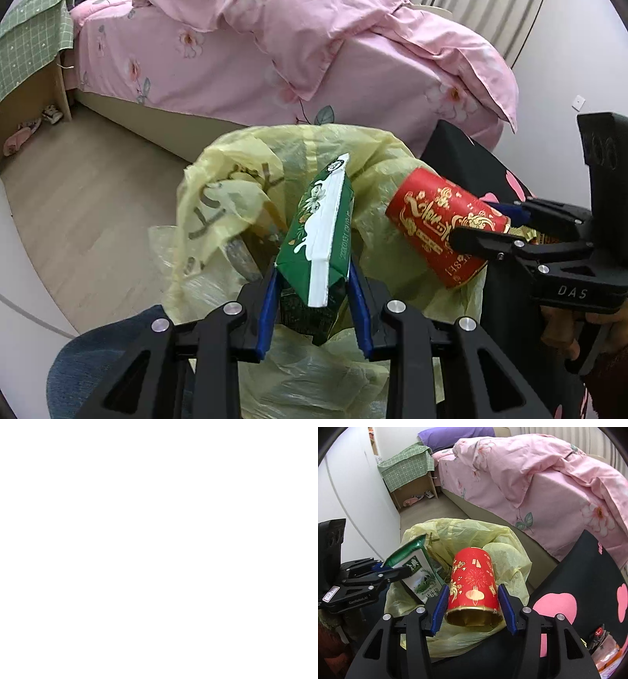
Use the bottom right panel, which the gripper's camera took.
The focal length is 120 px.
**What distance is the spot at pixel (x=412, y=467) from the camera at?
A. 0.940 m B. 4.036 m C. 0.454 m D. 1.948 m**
A

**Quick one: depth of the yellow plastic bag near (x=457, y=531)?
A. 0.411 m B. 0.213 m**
B

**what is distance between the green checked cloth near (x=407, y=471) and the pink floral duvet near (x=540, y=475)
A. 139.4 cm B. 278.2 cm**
A

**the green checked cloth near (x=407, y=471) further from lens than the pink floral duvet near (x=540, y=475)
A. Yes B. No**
A

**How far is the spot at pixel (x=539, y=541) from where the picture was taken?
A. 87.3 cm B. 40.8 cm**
B

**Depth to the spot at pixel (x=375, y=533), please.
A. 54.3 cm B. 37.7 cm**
A

